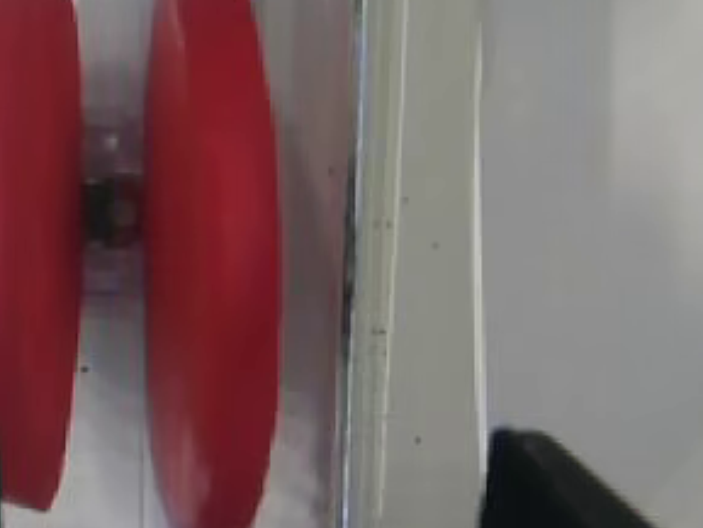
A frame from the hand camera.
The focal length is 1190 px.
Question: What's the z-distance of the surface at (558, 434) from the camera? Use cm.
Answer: Approx. 23.4 centimetres.

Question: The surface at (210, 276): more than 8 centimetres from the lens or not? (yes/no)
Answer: Yes.

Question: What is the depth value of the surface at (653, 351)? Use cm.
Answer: Approx. 23.3 centimetres.

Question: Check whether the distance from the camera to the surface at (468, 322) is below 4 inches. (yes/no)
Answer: No.

